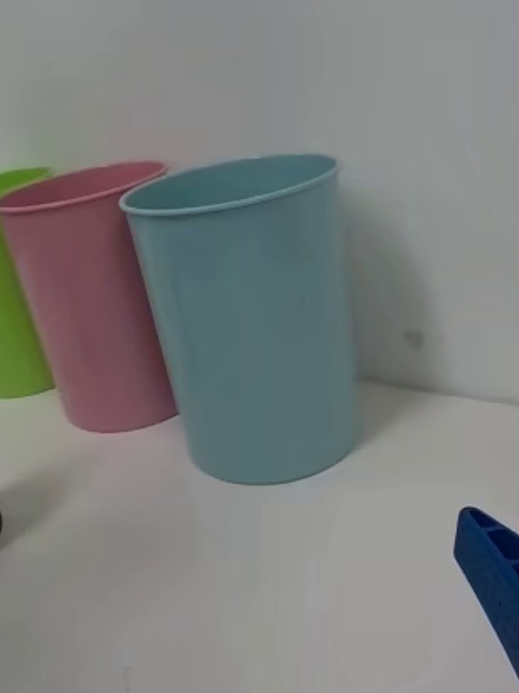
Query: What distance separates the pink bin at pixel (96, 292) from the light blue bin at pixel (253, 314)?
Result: ~6.6 inches.
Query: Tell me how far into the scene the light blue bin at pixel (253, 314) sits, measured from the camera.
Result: ~18.0 inches.
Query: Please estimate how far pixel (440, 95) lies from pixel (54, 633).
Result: ~18.2 inches.
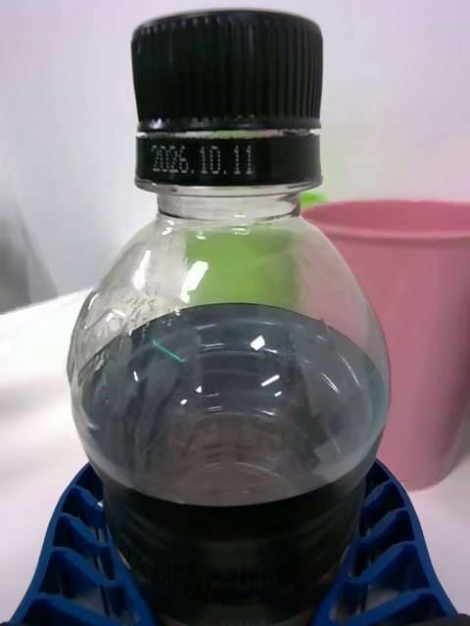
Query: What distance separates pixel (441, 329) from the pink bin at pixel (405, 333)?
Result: ~0.9 inches.
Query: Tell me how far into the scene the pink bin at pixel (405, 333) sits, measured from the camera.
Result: ~10.4 inches.
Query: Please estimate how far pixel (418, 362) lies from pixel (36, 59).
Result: ~40.1 inches.
